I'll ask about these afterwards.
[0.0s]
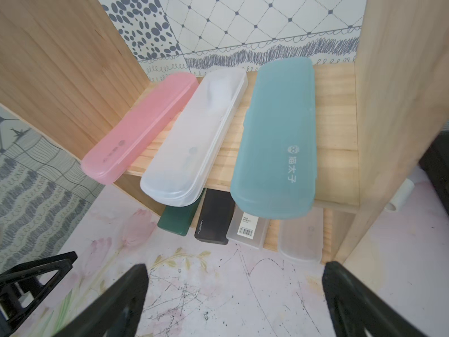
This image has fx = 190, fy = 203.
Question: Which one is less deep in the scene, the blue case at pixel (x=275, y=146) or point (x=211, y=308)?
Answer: the blue case at pixel (x=275, y=146)

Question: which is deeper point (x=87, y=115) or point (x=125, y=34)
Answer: point (x=125, y=34)

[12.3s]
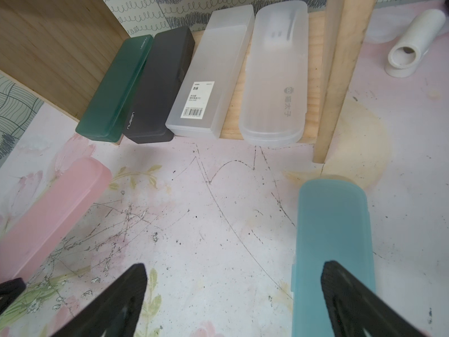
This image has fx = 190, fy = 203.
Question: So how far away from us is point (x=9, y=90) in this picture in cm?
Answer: 55.4cm

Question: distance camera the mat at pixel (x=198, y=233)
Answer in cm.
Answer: 27.5cm

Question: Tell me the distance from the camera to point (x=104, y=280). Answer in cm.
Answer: 29.5cm

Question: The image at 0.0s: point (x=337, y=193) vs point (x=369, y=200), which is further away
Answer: point (x=337, y=193)

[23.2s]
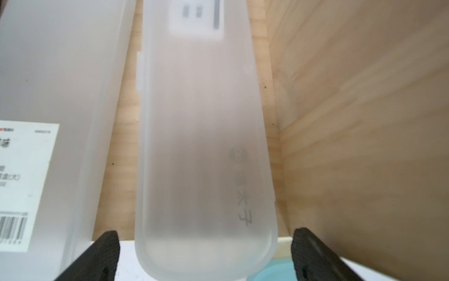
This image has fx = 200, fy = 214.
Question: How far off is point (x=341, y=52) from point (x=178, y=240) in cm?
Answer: 10.9cm

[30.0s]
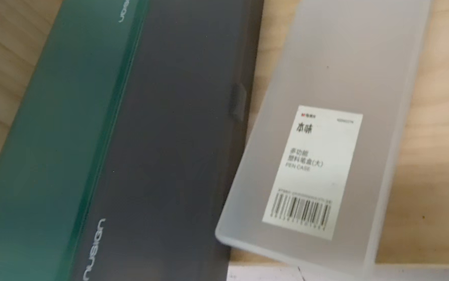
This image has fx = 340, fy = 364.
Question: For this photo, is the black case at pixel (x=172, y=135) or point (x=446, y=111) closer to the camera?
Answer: point (x=446, y=111)

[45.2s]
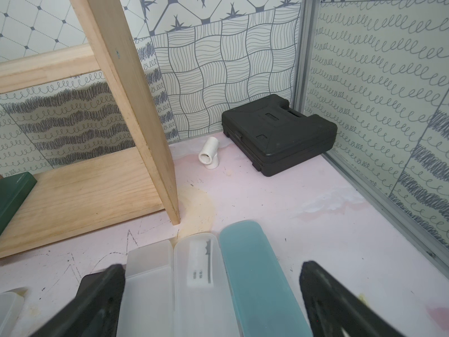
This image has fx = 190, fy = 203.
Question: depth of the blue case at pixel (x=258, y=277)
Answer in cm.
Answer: 27.3cm

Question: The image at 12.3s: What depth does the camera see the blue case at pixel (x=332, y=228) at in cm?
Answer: 20.9cm

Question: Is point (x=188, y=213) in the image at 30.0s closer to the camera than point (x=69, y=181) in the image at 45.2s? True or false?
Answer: true

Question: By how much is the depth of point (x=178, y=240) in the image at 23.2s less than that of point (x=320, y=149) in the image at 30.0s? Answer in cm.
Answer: 4.6cm

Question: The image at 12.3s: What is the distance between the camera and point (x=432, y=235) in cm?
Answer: 19.1cm

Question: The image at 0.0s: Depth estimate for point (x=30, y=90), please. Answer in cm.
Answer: 24.7cm

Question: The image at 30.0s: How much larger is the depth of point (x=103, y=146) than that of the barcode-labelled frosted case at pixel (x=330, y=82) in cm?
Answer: 5.3cm

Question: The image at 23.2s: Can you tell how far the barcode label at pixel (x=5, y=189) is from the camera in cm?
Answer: 8.8cm

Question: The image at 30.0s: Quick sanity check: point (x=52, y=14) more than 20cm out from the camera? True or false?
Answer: true

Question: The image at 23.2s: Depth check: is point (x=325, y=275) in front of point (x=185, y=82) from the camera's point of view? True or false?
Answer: true

